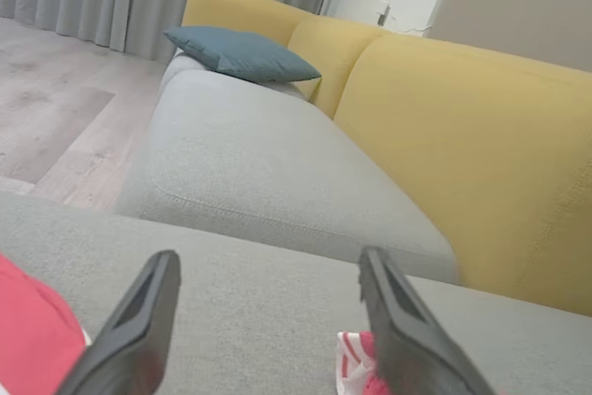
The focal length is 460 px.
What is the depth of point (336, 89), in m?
1.741
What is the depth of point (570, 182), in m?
0.663
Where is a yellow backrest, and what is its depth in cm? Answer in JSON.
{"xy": [562, 167], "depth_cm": 67.1}
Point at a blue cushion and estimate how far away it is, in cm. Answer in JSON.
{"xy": [243, 55], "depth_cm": 167.4}
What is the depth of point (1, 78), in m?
1.998
